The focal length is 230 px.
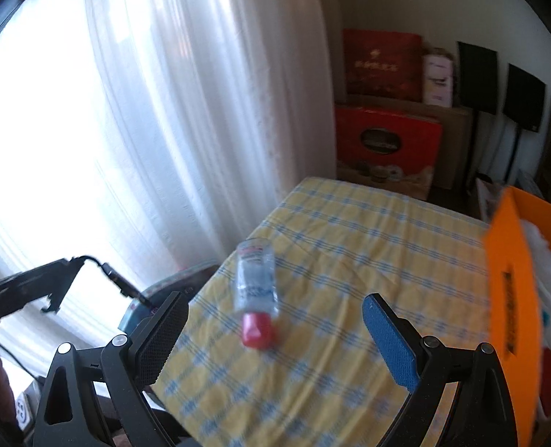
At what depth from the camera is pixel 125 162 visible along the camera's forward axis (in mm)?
318

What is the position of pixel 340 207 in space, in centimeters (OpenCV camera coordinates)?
(8.5, -2.1, 28.9)

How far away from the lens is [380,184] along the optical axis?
620 mm

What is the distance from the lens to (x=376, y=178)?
61.6 centimetres

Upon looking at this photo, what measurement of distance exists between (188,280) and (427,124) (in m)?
0.686

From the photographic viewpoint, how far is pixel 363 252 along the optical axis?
22.9cm

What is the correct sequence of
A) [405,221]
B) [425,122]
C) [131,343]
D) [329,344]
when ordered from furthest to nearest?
[425,122]
[405,221]
[329,344]
[131,343]

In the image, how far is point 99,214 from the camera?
313mm

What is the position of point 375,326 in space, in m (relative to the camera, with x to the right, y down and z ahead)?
(0.045, 0.046, 0.087)

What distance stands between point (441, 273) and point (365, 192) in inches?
6.47

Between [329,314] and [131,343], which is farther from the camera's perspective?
[329,314]

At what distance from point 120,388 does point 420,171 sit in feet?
2.244

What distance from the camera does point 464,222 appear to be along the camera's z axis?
0.250 meters

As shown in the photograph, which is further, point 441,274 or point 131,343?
point 441,274

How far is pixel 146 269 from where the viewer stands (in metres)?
0.426

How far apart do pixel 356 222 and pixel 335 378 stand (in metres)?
0.184

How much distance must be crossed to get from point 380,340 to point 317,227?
18.9cm

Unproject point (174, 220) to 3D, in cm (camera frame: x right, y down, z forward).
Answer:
(-21.0, -0.6, 44.1)

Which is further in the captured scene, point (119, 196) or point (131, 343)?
point (119, 196)

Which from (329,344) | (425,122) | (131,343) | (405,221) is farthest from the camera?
(425,122)

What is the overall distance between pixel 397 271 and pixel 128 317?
0.502 metres

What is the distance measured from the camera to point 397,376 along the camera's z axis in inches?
2.39

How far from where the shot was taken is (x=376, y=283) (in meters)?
0.196
